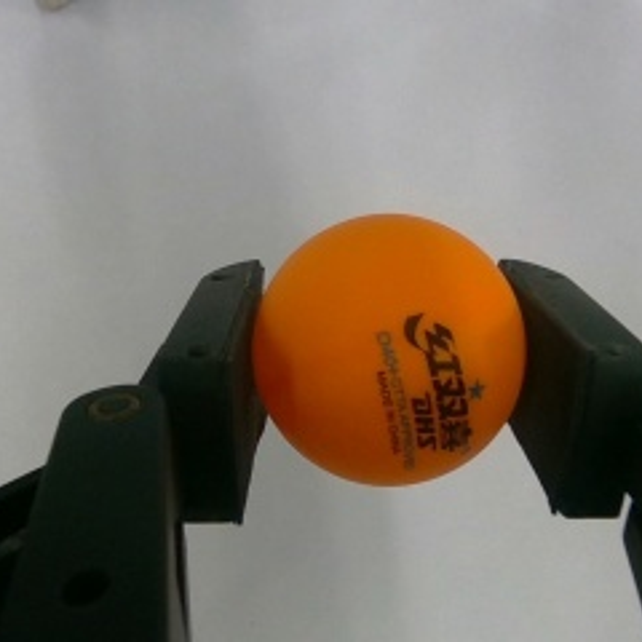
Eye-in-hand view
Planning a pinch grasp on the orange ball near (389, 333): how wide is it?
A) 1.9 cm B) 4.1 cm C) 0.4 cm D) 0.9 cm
B)
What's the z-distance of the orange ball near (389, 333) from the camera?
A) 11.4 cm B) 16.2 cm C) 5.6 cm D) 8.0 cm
D)
